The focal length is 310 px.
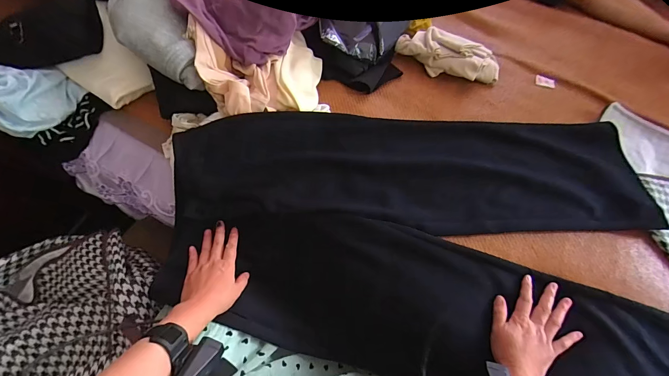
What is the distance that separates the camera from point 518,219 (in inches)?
23.03

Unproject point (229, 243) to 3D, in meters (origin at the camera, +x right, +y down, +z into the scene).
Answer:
(-0.192, 0.101, 0.572)

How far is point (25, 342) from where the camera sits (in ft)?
1.99

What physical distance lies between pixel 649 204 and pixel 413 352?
1.716ft

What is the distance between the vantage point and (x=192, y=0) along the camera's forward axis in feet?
1.97

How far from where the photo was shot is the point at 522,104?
71.5cm

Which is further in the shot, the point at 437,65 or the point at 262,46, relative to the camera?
the point at 437,65

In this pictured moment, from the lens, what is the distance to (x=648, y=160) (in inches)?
24.98

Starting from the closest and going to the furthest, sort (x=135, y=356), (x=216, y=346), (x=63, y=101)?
(x=135, y=356), (x=216, y=346), (x=63, y=101)

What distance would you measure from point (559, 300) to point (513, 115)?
15.35 inches

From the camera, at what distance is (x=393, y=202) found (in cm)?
59.3

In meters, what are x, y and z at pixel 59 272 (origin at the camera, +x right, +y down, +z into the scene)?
(-0.640, 0.198, 0.730)

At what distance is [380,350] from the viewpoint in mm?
582

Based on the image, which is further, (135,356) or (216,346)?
(216,346)

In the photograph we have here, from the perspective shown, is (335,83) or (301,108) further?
(335,83)

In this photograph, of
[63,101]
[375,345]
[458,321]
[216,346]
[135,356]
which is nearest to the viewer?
[135,356]

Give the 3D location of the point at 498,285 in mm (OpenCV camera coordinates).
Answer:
(279, 166, 534)

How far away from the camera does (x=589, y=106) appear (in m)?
0.70

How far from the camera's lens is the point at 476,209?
590 millimetres

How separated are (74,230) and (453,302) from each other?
0.98 meters

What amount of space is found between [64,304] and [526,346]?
0.91 metres

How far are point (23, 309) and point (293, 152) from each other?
705 millimetres

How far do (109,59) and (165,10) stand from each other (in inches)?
6.32
